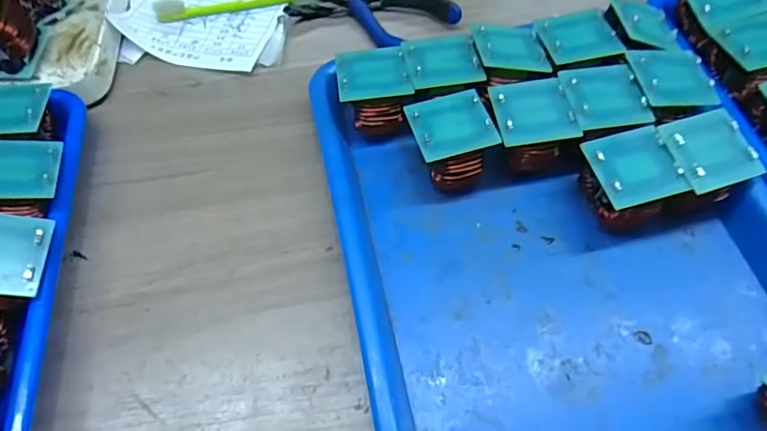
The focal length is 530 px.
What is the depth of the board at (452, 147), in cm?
33.5
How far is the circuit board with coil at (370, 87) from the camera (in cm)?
35.9
